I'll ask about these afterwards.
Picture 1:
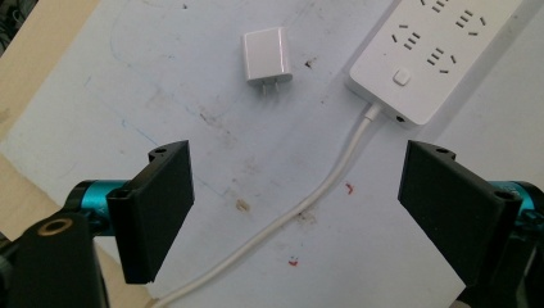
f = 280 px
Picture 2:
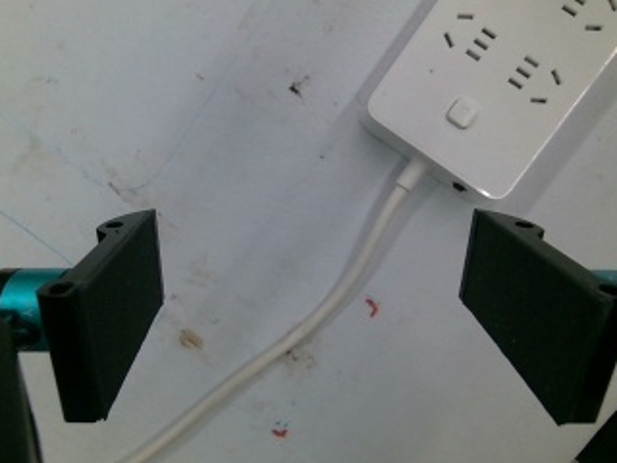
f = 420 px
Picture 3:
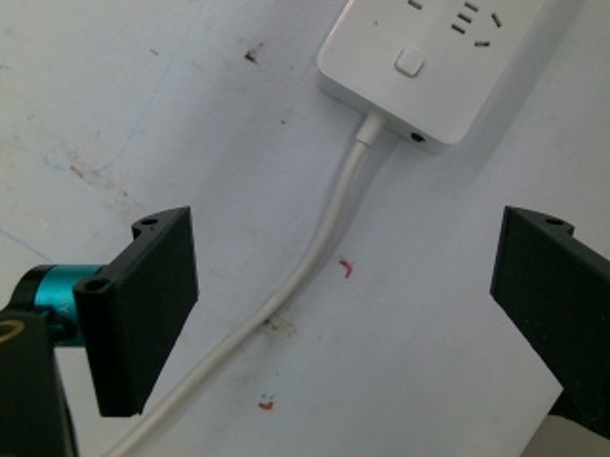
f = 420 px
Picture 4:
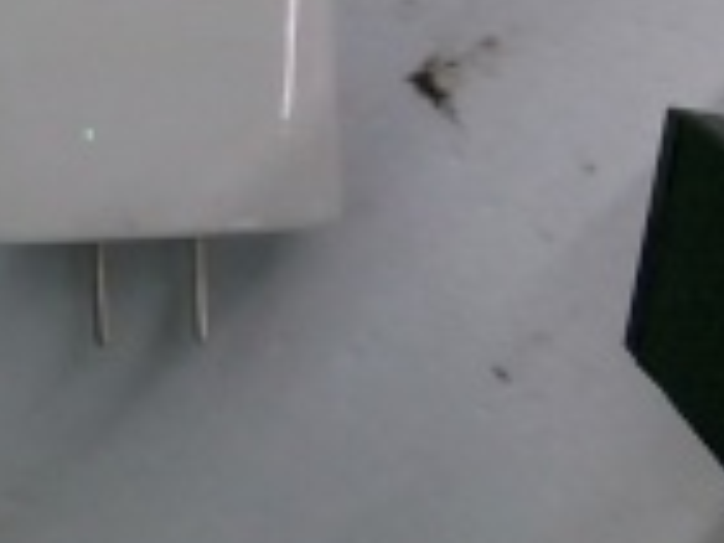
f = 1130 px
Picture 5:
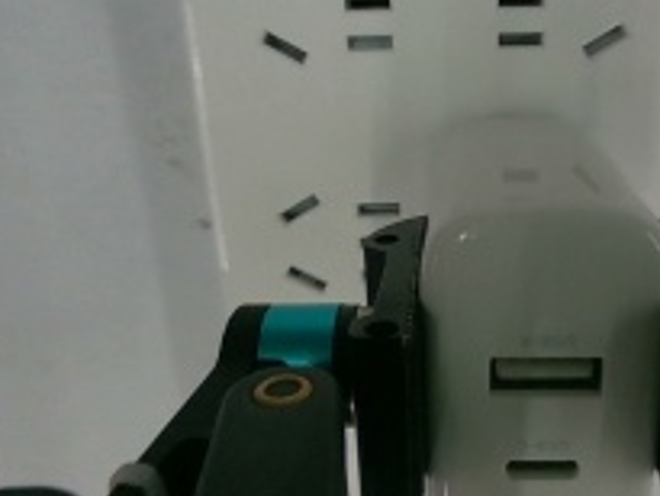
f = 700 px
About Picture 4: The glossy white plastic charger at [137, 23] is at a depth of 12.1 cm.
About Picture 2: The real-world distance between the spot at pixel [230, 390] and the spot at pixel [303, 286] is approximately 7.9 cm.
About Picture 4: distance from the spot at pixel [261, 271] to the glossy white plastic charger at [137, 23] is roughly 4.9 cm
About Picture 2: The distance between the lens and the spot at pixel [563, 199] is 24.6 cm.
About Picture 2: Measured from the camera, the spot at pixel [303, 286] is 25.2 cm away.
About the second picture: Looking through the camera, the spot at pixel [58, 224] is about 25.4 cm away.
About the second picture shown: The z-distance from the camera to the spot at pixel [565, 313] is 8.0 cm.
